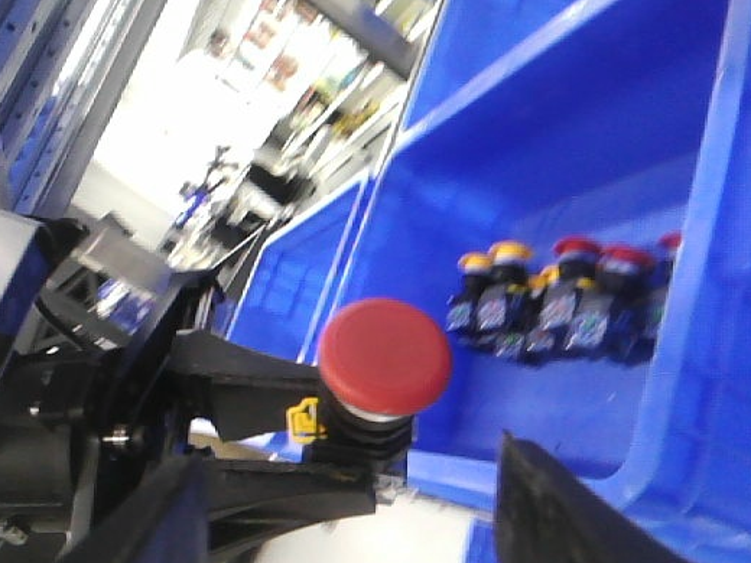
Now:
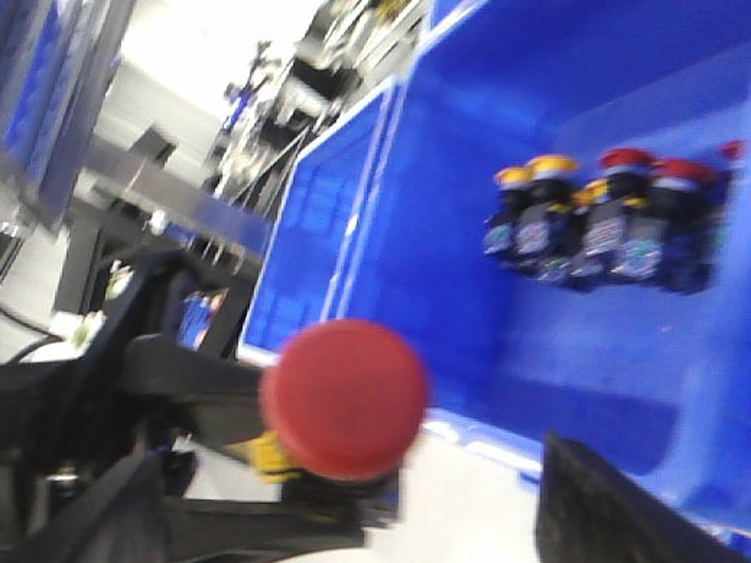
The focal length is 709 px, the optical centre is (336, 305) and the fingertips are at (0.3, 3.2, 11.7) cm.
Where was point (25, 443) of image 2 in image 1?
[85, 405]
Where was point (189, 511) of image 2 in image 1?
[225, 470]
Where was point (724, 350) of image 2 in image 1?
[670, 368]
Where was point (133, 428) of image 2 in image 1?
[168, 415]
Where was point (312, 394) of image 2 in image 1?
[358, 346]
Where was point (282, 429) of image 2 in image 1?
[331, 374]
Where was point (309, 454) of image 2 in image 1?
[354, 392]
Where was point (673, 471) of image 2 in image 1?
[623, 475]
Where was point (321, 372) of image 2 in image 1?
[364, 331]
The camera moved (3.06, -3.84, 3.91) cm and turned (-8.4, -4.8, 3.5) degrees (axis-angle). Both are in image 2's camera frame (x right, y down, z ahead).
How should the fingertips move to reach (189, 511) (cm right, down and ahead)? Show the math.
Same point in image 1: (225, 470)
Lens distortion: small
Corrected for the turn = (225, 470) rotated by (8.4, 4.8, -3.5) degrees = (294, 367)
Parallax in y = 367 − 511 = -144 px
Pixels from centre = 367 − 305 = 62 px
Depth = (focal length × move down − pixels from centre × move ahead) ÷ parallax = (709 × (-3.84) − 62 × 3.91) ÷ (-144) = (-2722.56 − 242.42) ÷ (-144) = -2964.98 ÷ (-144) = 20.6 cm
Right of the camera = (x − centre x) × depth ÷ focal length = (189 − 336) × 20.6 ÷ 709 = -4.3 cm
Down from the camera = (y − centre y) × depth ÷ focal length = (511 − 305) × 20.6 ÷ 709 = 6.0 cm
From the fingertips = (right, down, depth) − fingertips = (-4.3, 6.0, 20.6) − (0.3, 3.2, 11.7) = (-4.6, 2.8, 8.9) cm
Between the fingers? no
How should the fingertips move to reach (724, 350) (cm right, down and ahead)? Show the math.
Same point in image 1: (670, 368)
Lens distortion: small
Corrected for the turn = (670, 368) rotated by (8.4, 4.8, -3.5) degrees = (746, 241)
Parallax in y = 241 − 350 = -109 px
Pixels from centre = 241 − 305 = -64 px
Depth = (focal length × move down − pixels from centre × move ahead) ÷ parallax = (709 × (-3.84) − (-64) × 3.91) ÷ (-109) = (-2722.56 − (-250.24)) ÷ (-109) = -2472.32 ÷ (-109) = 22.7 cm
Right of the camera = (x − centre x) × depth ÷ focal length = (724 − 336) × 22.7 ÷ 709 = 12.4 cm
Down from the camera = (y − centre y) × depth ÷ focal length = (350 − 305) × 22.7 ÷ 709 = 1.4 cm
From the fingertips = (right, down, depth) − fingertips = (12.4, 1.4, 22.7) − (0.3, 3.2, 11.7) = (12.1, -1.8, 11.0) cm
Between the fingers? no
